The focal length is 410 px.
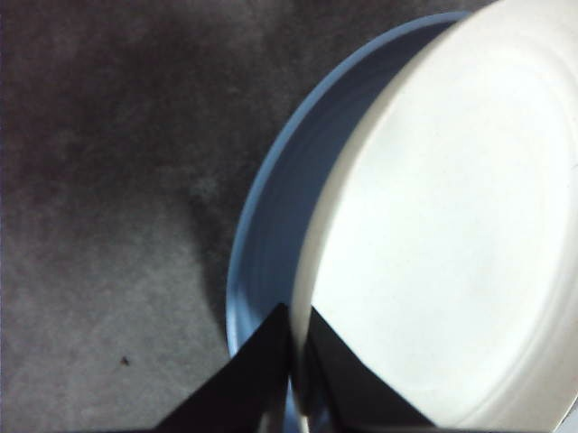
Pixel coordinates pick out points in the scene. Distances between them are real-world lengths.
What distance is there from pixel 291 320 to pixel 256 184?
0.065 m

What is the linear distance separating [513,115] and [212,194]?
0.117 metres

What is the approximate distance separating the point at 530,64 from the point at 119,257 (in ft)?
0.517

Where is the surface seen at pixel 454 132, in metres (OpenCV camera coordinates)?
(0.054, -0.029, 0.139)

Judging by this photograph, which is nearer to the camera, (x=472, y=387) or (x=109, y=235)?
(x=109, y=235)

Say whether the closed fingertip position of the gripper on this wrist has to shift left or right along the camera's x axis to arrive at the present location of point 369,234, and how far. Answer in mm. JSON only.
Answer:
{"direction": "right", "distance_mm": 23}

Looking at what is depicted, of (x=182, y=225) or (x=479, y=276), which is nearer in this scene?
(x=182, y=225)

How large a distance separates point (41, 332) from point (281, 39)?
0.419 ft

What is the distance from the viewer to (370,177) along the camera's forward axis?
124 millimetres

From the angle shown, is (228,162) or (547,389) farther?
(547,389)

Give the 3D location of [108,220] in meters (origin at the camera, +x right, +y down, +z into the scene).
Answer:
(-0.062, 0.001, 0.136)

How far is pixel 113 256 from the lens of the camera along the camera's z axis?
13.9 cm

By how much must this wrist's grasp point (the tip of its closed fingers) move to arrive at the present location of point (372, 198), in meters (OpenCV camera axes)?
(0.023, -0.036, 0.005)

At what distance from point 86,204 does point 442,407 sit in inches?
6.62

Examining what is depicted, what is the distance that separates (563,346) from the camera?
21.1 cm

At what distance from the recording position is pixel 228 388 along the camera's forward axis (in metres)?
0.078

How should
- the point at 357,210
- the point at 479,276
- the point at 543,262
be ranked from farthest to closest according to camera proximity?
the point at 543,262, the point at 479,276, the point at 357,210

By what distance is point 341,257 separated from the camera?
0.414 feet

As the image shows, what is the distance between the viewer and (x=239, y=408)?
7.2cm

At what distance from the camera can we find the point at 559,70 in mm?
156

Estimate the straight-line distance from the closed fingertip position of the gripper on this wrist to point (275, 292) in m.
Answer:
0.036

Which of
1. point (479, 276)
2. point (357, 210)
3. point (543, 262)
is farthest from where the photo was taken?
point (543, 262)

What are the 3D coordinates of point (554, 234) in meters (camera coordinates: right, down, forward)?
(0.127, 0.008, 0.202)

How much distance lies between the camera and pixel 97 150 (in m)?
0.129

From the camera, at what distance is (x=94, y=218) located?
0.438 feet

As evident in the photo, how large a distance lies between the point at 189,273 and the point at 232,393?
0.267ft

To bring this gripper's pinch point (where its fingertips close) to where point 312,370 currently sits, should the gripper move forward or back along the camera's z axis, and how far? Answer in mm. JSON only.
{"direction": "back", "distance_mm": 31}
